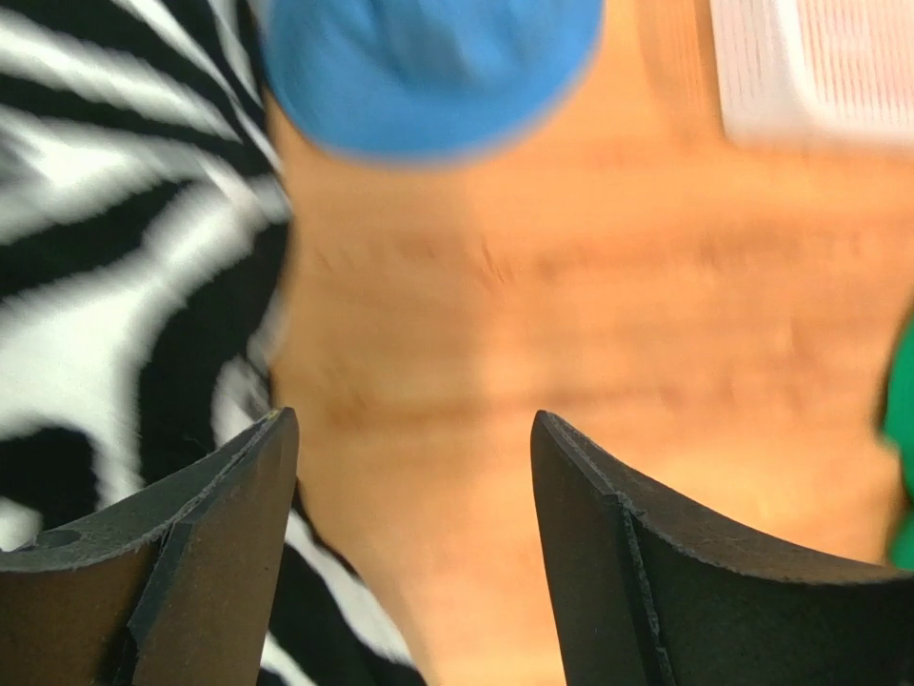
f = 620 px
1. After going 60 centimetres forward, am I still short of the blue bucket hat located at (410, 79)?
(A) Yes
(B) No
B
